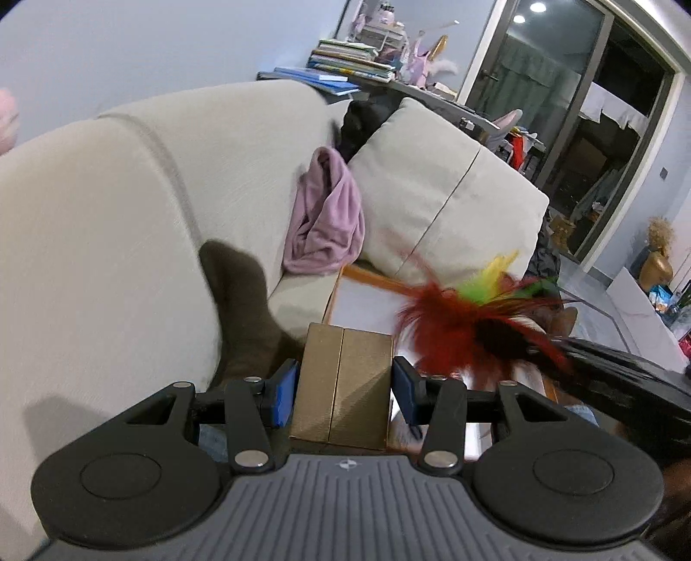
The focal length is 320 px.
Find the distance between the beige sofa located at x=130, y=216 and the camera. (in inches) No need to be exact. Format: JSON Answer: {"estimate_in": 8}
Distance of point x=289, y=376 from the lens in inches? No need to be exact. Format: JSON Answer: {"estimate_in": 4}
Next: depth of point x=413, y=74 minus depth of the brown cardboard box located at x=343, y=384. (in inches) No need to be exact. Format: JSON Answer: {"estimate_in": 57}
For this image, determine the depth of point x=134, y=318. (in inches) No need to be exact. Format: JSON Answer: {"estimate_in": 8}
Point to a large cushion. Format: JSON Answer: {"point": [441, 190]}
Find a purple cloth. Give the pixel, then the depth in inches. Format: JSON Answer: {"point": [328, 220], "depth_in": 19}
